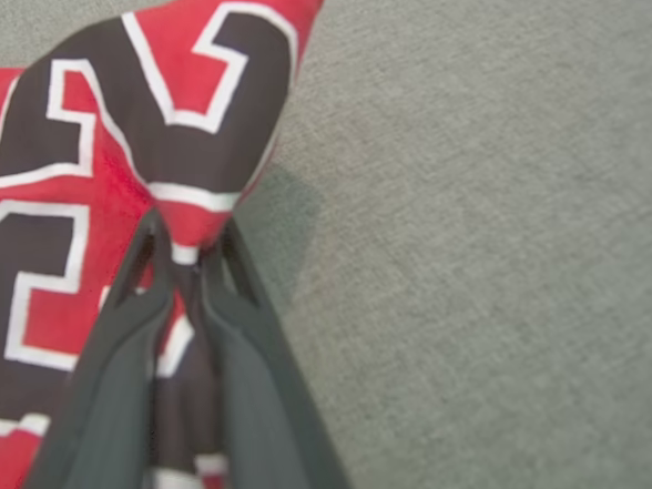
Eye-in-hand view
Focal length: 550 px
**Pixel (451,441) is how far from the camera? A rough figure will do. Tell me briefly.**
13 cm, roughly.

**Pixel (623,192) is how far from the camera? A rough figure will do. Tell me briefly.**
16 cm, roughly.

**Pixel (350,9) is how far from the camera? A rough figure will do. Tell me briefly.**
21 cm, roughly.

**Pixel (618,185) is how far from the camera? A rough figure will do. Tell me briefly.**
17 cm, roughly.

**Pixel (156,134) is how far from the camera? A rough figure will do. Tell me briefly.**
9 cm, roughly.

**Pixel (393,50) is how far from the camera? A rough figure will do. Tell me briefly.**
19 cm, roughly.

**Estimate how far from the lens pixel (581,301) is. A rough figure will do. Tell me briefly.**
Approximately 15 cm.

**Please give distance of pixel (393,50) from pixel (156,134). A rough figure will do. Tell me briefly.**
Estimated: 13 cm.

